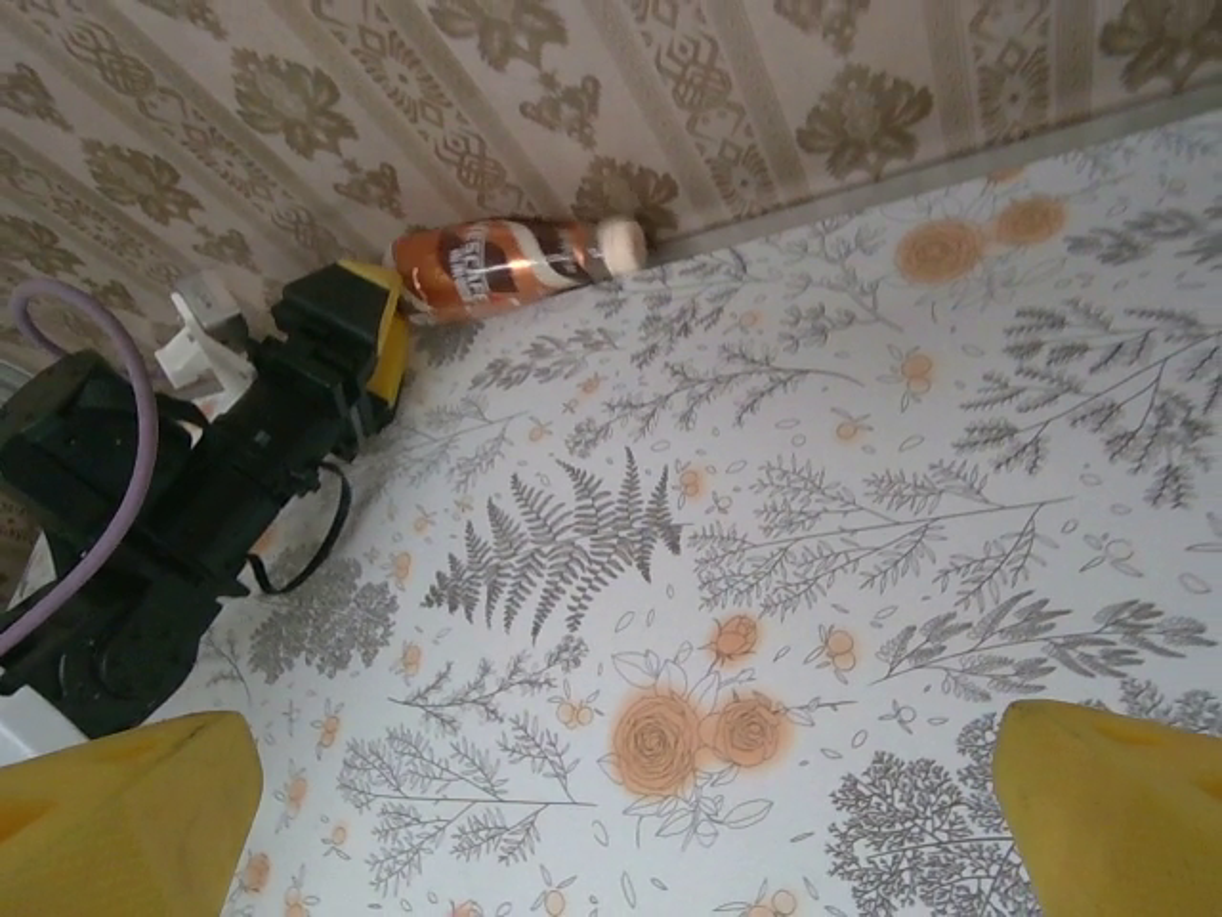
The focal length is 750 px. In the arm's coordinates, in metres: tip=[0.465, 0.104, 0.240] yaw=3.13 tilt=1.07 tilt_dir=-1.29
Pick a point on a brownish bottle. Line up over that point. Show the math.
Brownish bottle: pixel (468, 272)
Where the gripper would land: (913, 852)
Offset right in the picture ≈ -0.183 m
Offset up in the picture ≈ 0.319 m
Picture right, in the arm's axes = (cos(yaw), sin(yaw)) = (cos(3.13), sin(3.13)) = (-1.000, 0.012)
Picture up, in the arm's axes = (-sin(yaw), cos(yaw)) = (-0.012, -1.000)
Move = offset right × picture right + offset up × picture up = -0.183 × (-1.000, 0.012) + 0.319 × (-0.012, -1.000) = (0.179, -0.321) m
Target = tip + move = (0.465, 0.104) + (0.179, -0.321) = (0.644, -0.217) m
Length of the move = √(0.179² + (-0.321)²) = 0.368 m
Lined up before the move (within 0.02 m)? 0.368 ≥ 0.02, so no
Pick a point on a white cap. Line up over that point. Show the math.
White cap: pixel (621, 237)
Where the gripper would land: (913, 852)
Offset right in the picture ≈ -0.096 m
Offset up in the picture ≈ 0.338 m
Picture right, in the arm's axes = (cos(yaw), sin(yaw)) = (cos(3.13), sin(3.13)) = (-1.000, 0.012)
Picture up, in the arm's axes = (-sin(yaw), cos(yaw)) = (-0.012, -1.000)
Move = offset right × picture right + offset up × picture up = -0.096 × (-1.000, 0.012) + 0.338 × (-0.012, -1.000) = (0.092, -0.339) m
Target = tip + move = (0.465, 0.104) + (0.092, -0.339) = (0.557, -0.235) m
Length of the move = √(0.092² + (-0.339)²) = 0.351 m
Lined up before the move (within 0.02 m)? 0.351 ≥ 0.02, so no
